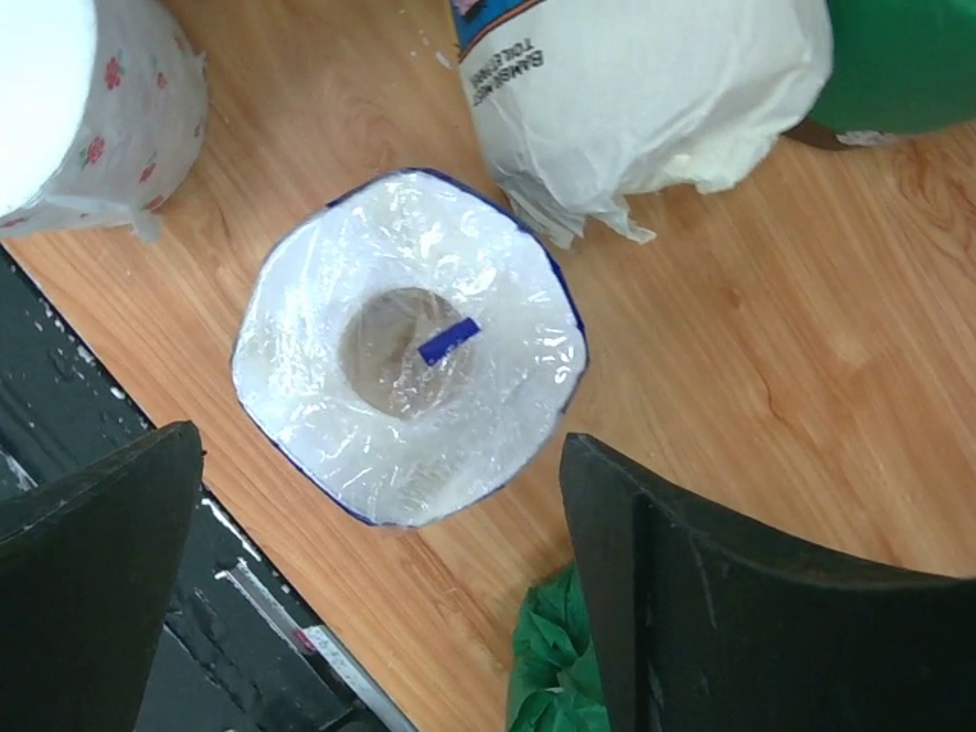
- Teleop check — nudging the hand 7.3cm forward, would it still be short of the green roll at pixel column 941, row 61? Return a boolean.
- true
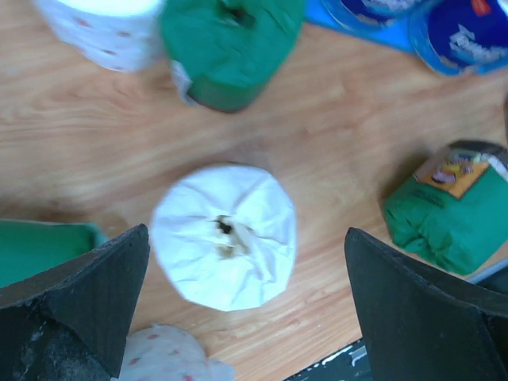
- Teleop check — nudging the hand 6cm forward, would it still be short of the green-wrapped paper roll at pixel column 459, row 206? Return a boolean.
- true
